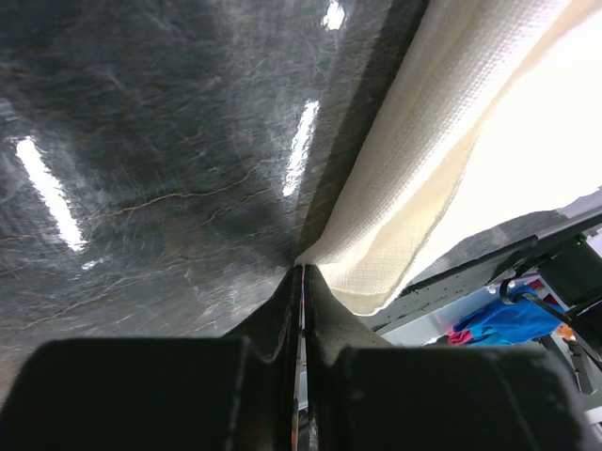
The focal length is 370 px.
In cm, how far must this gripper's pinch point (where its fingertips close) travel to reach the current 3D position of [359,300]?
4.0

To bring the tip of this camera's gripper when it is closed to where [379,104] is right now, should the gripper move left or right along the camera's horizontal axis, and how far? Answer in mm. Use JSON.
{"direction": "right", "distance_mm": 20}

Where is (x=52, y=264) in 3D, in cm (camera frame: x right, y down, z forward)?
(-6.0, 0.9, 8.6)

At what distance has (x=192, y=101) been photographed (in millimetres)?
68

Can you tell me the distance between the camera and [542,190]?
212 millimetres

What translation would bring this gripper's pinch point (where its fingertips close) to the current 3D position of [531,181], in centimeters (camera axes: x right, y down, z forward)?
(11.9, -4.2, 4.1)

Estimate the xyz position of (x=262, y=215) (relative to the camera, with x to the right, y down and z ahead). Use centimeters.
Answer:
(-1.3, -0.3, 11.0)

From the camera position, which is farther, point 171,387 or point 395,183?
point 395,183

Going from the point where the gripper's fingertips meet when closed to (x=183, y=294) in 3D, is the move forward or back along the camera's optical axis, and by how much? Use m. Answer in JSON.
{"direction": "back", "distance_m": 0.021}

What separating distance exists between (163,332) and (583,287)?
17.51 inches

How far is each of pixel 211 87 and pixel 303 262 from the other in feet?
0.294

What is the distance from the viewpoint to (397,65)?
0.276 feet

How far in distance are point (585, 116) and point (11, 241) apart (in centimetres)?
19.7

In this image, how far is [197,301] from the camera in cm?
13.7

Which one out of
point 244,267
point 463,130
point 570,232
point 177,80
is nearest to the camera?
point 177,80

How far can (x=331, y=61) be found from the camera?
7.5 cm

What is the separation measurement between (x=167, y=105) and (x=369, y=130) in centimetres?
5.4

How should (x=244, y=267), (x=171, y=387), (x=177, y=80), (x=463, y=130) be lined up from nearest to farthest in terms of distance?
1. (x=171, y=387)
2. (x=177, y=80)
3. (x=463, y=130)
4. (x=244, y=267)

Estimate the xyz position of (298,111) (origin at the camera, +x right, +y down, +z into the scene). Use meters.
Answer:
(-0.002, -0.026, 0.082)

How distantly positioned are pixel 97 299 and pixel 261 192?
0.189 ft

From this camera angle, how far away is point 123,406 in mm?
31

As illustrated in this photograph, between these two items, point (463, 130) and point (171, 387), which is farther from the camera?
point (463, 130)

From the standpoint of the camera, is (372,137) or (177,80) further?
(372,137)

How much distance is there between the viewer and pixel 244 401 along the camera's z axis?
0.126 feet

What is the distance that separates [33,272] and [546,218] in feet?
1.153

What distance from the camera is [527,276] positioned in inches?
18.72

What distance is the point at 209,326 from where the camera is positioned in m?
0.164
